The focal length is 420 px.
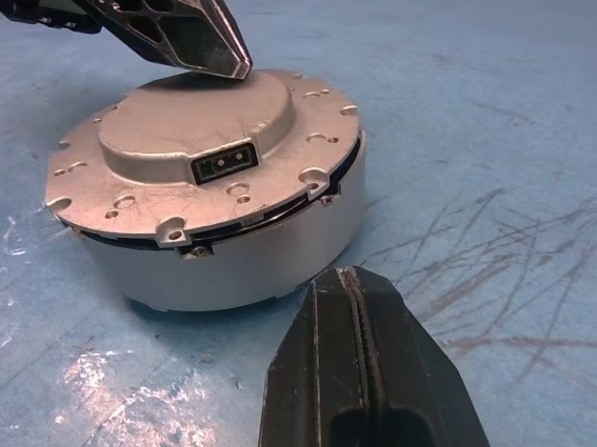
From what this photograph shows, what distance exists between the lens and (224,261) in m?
0.101

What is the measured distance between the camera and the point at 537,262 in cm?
13.3

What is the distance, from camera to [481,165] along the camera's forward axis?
171 mm

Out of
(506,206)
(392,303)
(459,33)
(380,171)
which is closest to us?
(392,303)

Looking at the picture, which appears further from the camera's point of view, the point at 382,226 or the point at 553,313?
the point at 382,226

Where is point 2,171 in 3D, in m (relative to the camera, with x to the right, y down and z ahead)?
(-0.144, -0.025, 0.202)

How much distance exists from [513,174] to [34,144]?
23.2 centimetres

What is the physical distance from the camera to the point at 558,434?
0.097 metres

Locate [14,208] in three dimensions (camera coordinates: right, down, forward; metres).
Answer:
(-0.123, -0.006, 0.179)

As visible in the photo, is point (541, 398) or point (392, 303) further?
point (541, 398)

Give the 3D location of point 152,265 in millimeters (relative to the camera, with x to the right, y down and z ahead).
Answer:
(-36, 10, 101)

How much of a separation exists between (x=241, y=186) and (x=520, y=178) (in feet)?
0.386

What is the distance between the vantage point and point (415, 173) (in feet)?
0.562

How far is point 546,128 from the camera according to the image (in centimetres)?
18.7

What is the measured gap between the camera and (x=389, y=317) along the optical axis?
7.4 cm

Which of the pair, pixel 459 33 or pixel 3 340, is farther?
pixel 459 33

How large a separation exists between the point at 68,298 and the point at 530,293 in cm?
14.8

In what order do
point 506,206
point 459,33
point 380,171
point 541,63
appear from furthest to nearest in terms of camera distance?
point 459,33
point 541,63
point 380,171
point 506,206

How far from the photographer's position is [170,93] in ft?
0.433

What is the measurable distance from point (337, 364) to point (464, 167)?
0.431 ft

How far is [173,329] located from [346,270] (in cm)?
6.2

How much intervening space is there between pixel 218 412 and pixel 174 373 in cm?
1.8

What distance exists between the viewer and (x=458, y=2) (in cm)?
32.8
